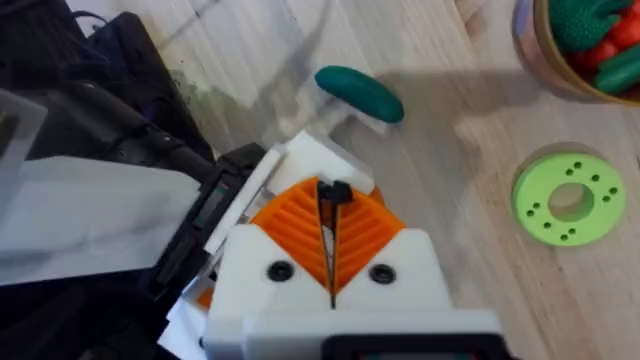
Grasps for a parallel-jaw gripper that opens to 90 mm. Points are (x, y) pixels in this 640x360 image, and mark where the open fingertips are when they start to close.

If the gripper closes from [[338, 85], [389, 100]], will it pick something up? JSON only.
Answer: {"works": false, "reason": "too_narrow"}

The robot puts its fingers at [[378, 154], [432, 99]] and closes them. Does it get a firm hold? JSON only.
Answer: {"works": false, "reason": "slips"}

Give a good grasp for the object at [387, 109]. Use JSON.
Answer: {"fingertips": [[348, 115], [375, 66]]}

